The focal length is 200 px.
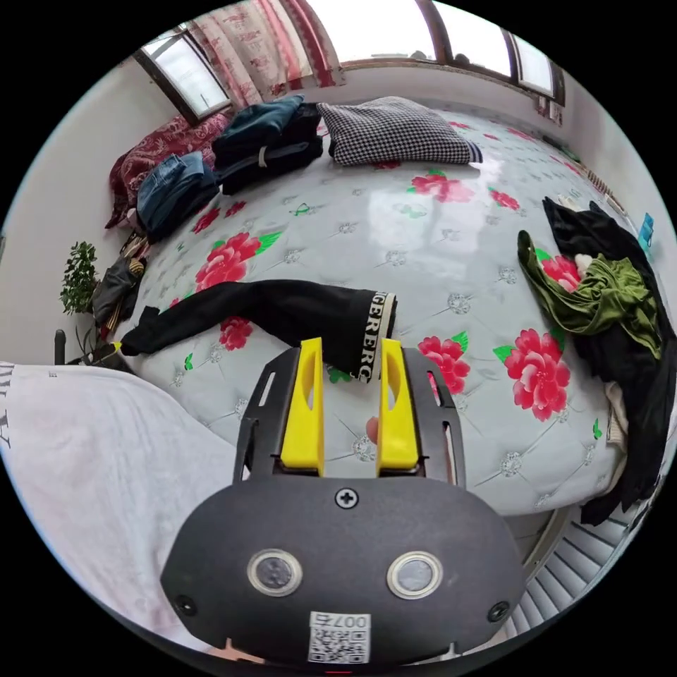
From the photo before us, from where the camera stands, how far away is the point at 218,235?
0.47 meters

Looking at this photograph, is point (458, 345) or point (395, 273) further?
point (395, 273)

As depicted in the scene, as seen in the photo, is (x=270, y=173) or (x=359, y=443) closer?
(x=359, y=443)

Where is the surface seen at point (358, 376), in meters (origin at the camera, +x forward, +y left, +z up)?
(0.238, -0.025, -0.040)

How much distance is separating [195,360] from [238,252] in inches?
10.45

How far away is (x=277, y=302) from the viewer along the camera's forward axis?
0.30m

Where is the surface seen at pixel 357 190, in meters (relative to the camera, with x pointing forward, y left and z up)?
(0.382, -0.046, 0.360)

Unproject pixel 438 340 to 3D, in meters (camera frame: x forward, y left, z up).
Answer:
(0.246, -0.135, 0.005)

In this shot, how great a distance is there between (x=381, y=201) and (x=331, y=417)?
425mm

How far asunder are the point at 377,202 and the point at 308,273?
0.22m

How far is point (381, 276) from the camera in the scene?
294 millimetres

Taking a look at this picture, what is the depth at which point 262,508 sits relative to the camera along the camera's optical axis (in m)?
0.04

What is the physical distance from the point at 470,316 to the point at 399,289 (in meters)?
0.11

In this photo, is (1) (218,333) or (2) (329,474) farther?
(1) (218,333)

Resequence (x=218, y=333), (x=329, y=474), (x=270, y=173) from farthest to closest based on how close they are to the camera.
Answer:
(x=270, y=173) > (x=218, y=333) > (x=329, y=474)

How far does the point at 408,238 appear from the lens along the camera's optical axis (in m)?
0.31

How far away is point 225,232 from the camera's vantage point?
1.534ft

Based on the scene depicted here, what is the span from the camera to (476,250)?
27.0 cm

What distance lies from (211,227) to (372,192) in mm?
524

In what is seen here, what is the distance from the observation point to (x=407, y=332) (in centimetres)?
25.9

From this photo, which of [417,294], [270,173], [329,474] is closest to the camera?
[329,474]

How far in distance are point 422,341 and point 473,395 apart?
99 mm

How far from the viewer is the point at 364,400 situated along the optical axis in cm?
24.4
